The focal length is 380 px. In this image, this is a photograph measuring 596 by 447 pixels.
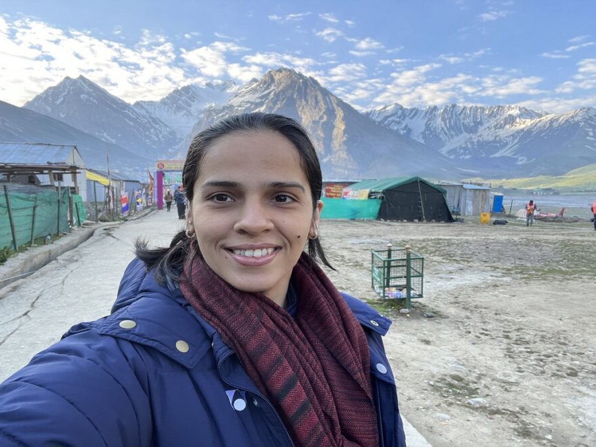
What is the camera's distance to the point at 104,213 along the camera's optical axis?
2050 centimetres

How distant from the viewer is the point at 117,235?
13570 mm

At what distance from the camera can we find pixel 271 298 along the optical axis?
1388 millimetres

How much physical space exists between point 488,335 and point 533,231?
57.1 ft

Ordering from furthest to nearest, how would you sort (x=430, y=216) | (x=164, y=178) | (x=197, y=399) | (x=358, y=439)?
(x=164, y=178) → (x=430, y=216) → (x=358, y=439) → (x=197, y=399)

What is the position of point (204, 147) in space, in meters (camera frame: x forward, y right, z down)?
(1.33, -0.33, -0.27)

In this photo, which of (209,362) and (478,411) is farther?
(478,411)

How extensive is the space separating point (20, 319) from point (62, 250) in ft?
20.6

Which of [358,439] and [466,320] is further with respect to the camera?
[466,320]

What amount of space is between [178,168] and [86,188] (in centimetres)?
923

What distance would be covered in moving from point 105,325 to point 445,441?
2863 millimetres

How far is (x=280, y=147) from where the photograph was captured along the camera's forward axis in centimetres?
131

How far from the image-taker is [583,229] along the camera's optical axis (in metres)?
21.7

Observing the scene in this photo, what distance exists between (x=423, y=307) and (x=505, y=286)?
2785 millimetres

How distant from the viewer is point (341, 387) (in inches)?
48.8

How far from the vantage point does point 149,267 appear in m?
1.50

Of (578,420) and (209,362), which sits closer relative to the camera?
(209,362)

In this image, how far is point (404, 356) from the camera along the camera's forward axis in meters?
4.36

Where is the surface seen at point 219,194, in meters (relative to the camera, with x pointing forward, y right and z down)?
(1.24, -0.26, -0.10)

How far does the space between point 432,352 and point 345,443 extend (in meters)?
3.80

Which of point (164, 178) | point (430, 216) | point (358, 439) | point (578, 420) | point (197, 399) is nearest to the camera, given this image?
point (197, 399)

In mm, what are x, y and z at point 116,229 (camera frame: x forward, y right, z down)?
(15765, -7680, 241)

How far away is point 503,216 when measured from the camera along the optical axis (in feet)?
113
